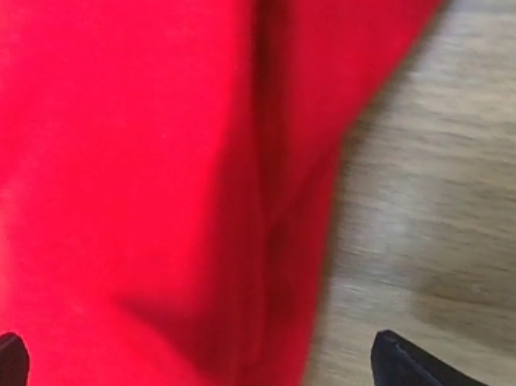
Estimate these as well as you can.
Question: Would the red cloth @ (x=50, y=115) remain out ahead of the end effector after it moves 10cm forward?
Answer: no

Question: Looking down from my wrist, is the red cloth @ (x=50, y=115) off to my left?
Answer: yes

